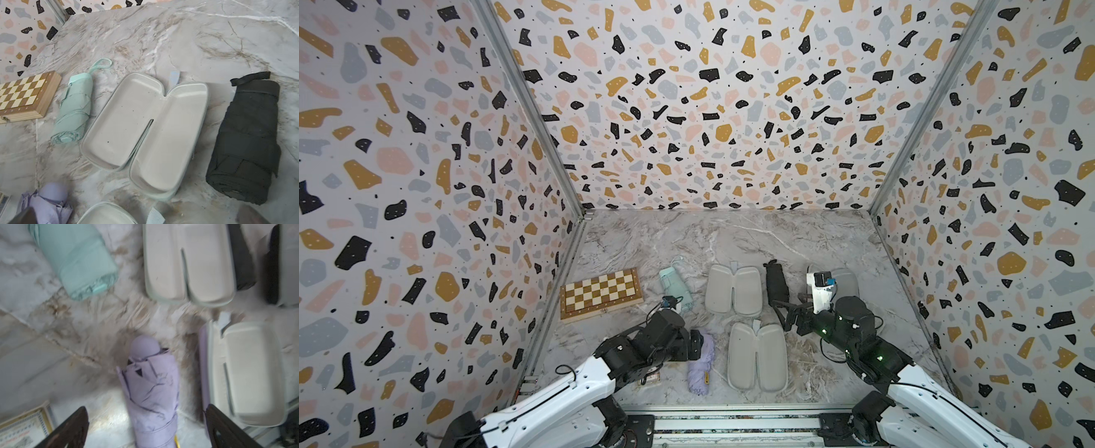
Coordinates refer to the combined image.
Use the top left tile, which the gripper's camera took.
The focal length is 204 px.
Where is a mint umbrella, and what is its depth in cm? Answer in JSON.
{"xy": [72, 112], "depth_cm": 39.5}
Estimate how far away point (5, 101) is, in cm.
54.6
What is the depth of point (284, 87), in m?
0.30
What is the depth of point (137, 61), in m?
0.47
